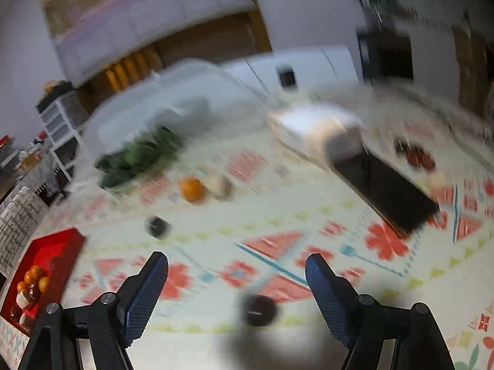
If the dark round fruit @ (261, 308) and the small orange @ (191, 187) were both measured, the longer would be the small orange.
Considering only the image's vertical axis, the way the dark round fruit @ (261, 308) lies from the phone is down.
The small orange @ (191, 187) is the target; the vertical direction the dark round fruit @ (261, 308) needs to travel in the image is up.
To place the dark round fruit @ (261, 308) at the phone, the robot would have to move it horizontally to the right in the image.
